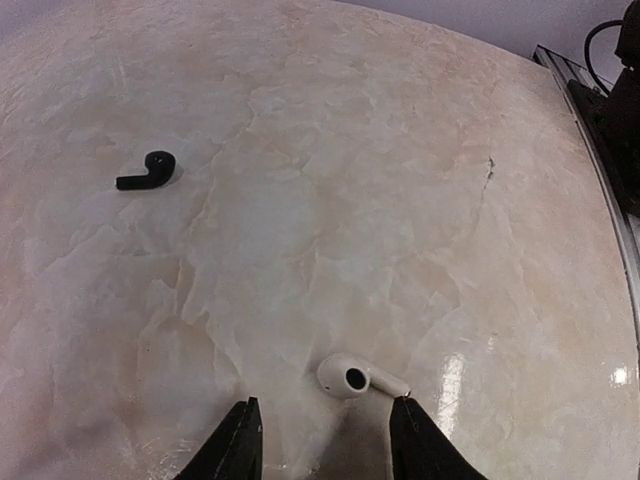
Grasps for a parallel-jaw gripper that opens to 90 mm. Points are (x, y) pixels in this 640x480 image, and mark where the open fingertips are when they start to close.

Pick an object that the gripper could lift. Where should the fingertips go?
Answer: [[147, 144], [164, 211]]

